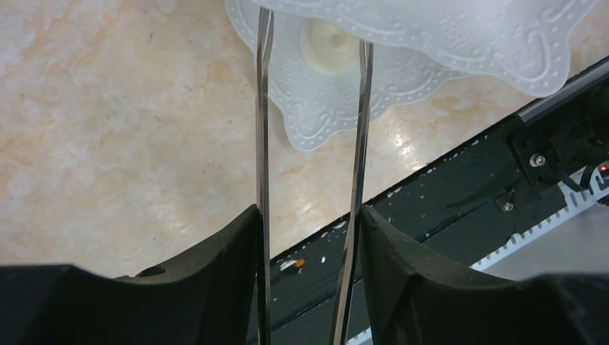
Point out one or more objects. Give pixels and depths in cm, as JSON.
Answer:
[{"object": "black rail", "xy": [459, 180], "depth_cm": 31.1}]

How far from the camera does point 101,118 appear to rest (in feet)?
0.900

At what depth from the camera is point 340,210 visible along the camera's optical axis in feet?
1.013

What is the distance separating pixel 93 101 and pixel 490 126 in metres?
0.377

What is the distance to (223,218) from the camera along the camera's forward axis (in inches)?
11.82

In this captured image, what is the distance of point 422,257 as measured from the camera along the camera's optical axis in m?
0.086

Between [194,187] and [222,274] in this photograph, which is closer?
[222,274]

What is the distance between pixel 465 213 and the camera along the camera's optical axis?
316 mm

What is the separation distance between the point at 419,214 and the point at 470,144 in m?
0.086

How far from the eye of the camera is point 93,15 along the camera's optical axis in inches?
10.23

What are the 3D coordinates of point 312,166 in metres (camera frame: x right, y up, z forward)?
(0.002, 0.006, 0.299)

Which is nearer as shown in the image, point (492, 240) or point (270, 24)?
point (270, 24)

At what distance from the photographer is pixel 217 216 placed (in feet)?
0.982

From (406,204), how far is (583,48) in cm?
23.0

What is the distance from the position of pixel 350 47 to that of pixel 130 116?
207 mm

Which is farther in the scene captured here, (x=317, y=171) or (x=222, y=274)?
(x=317, y=171)

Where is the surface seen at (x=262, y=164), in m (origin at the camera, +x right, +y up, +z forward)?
(-0.045, 0.008, 0.294)

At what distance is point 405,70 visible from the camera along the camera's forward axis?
281mm
